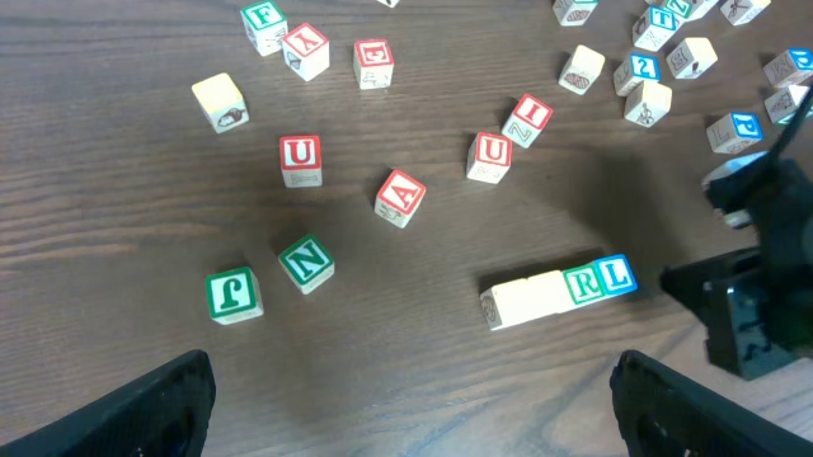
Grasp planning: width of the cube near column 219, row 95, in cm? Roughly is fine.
I'd put it at 3 centimeters.
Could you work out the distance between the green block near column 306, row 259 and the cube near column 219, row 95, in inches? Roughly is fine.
approx 6 inches
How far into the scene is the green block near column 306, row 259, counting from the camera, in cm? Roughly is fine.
It's roughly 29 centimeters from the lens.
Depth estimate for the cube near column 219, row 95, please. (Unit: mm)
Estimated at 323 millimeters.
